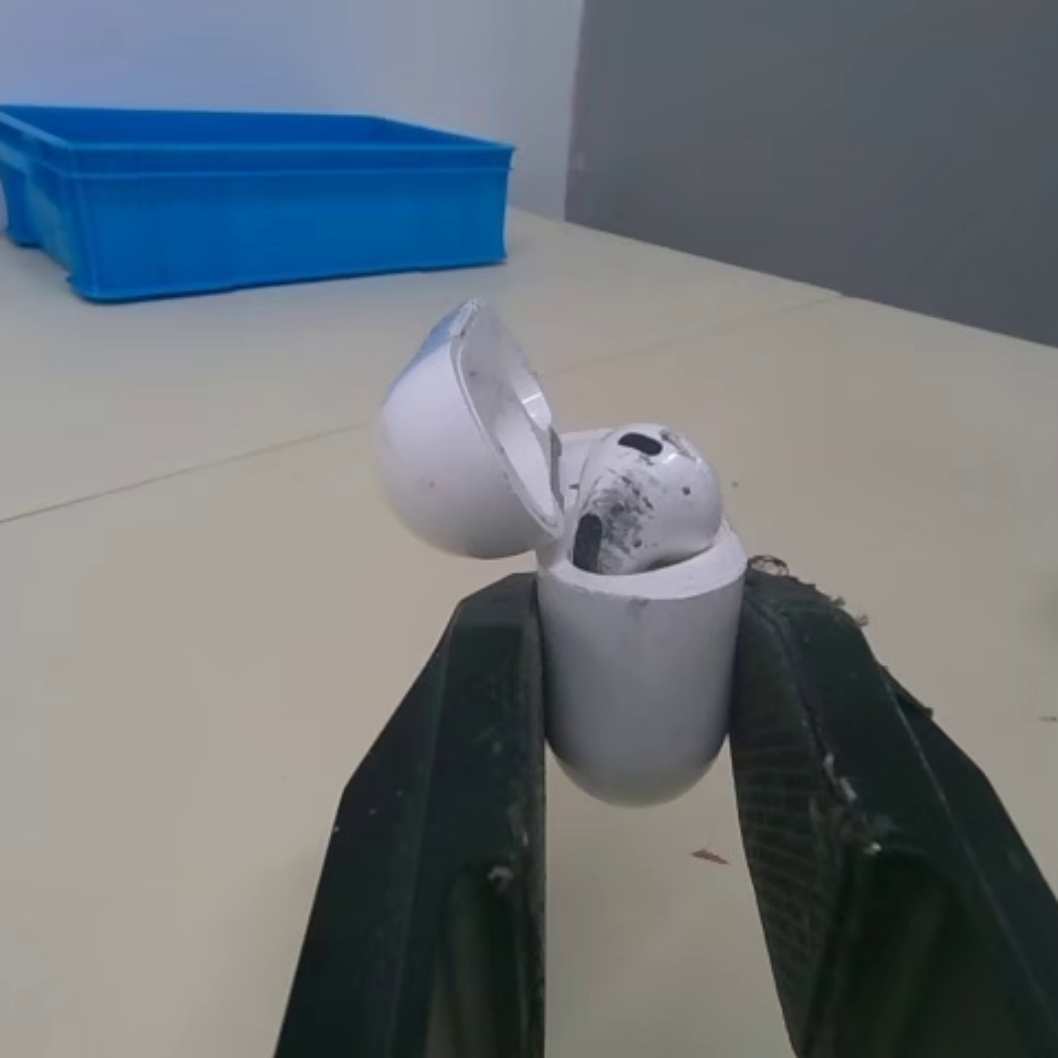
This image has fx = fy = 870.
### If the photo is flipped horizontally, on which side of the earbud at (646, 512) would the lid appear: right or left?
right

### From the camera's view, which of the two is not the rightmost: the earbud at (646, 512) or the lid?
the lid

